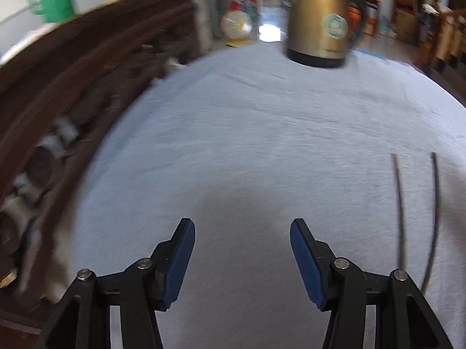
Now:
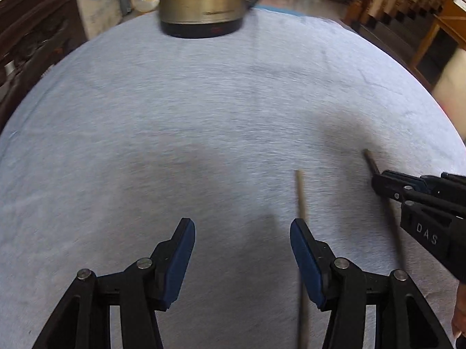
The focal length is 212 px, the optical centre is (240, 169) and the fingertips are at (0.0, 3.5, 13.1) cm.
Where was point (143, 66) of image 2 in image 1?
[284, 79]
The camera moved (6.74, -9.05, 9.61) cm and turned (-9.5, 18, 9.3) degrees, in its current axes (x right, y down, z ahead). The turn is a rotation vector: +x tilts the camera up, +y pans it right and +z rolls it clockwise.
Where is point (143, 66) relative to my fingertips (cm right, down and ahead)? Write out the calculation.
In image 1: (284, 79)
Lens distortion: too large to triangulate
Estimated depth: about 22.9 cm
Right of the camera: about -12.5 cm
Down from the camera: about -13.2 cm
Offset = (right, down, depth) - fingertips = (-12.5, -13.2, 22.9) - (0.0, 3.5, 13.1) = (-12.5, -16.7, 9.8) cm
Would closing now pinch that exact spot? no
